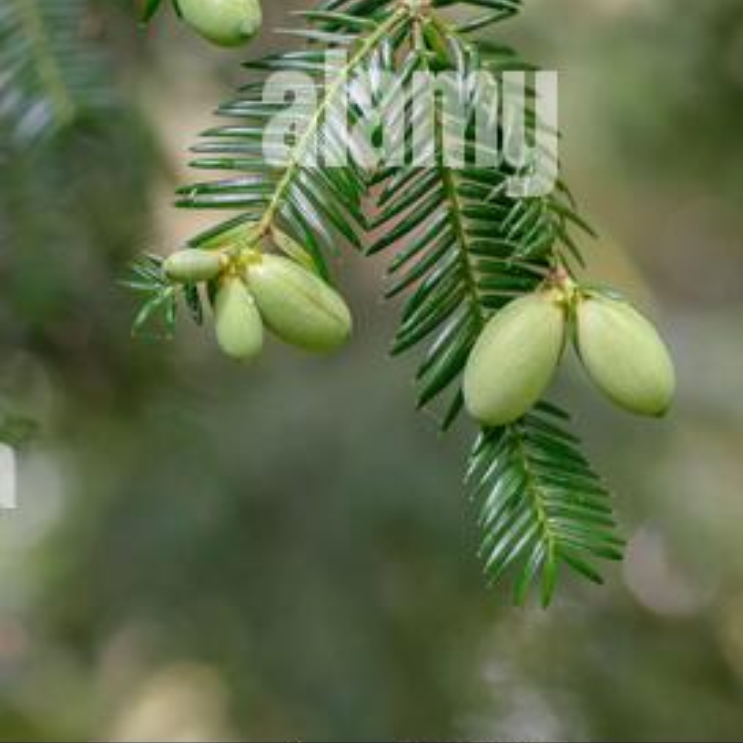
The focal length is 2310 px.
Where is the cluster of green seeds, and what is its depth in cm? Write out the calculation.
Location: (544, 342)
Edge pixels: (468, 361), (667, 351)
Apparent size = √((667 − 468)² + (361 − 351)²) = 199 px
Physical size ≈ 3.4 cm
Depth = focal length × physical size / apparent size = 2310 × 3.4 / 199 = 39.5 cm
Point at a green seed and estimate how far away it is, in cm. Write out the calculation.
Location: (514, 359)
Edge pixels: (479, 422), (550, 296)
Apparent size = √((550 − 479)² + (422 − 296)²) = 145 px
Physical size ≈ 2.4 cm
Depth = focal length × physical size / apparent size = 2310 × 2.4 / 145 = 38.2 cm
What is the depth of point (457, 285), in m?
0.41
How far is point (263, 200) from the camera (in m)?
0.40
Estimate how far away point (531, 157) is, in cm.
41.2
